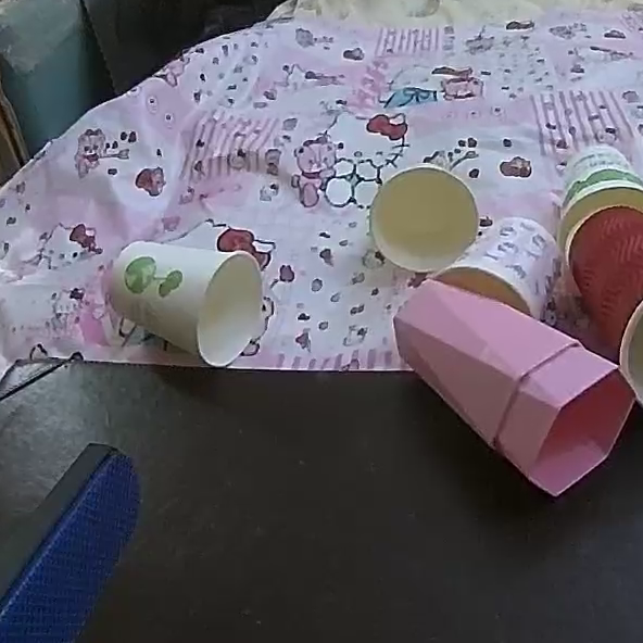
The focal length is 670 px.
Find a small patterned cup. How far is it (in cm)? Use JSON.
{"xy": [499, 263], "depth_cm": 35.9}
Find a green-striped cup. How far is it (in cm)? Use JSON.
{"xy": [601, 183], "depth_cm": 41.6}
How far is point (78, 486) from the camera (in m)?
0.09
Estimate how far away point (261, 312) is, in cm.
43.5
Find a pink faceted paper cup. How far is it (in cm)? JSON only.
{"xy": [513, 393], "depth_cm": 28.6}
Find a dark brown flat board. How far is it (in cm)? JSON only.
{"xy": [379, 579], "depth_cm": 27.3}
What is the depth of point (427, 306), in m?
0.35
